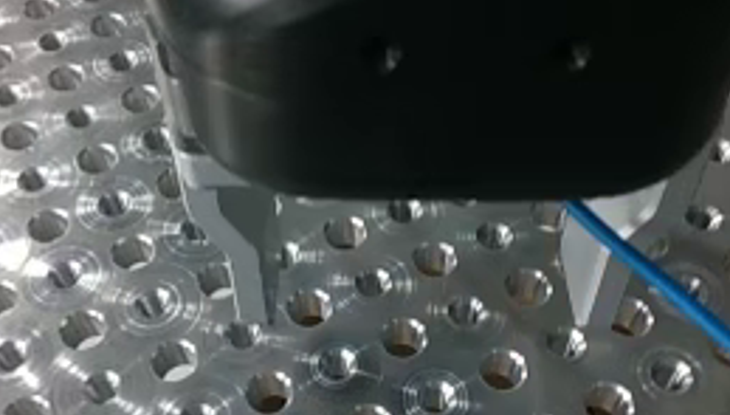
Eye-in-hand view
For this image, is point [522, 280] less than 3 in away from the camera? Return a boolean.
false
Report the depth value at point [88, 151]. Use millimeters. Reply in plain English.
From the viewpoint of this photo, point [88, 151] is 200 mm away.
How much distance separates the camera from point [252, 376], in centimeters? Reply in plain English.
The camera sees point [252, 376] at a depth of 16.4 cm.
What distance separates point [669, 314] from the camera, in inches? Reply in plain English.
In this image, the depth of point [669, 314] is roughly 6.7 in.
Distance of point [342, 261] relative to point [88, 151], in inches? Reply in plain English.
Straight-line distance, point [88, 151] to point [342, 261]: 2.6 in.
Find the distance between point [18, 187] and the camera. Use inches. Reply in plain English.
The depth of point [18, 187] is 7.6 in.
